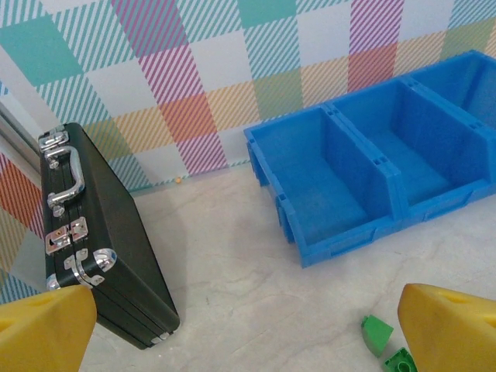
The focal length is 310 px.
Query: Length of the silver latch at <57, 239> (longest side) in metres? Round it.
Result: 0.04m
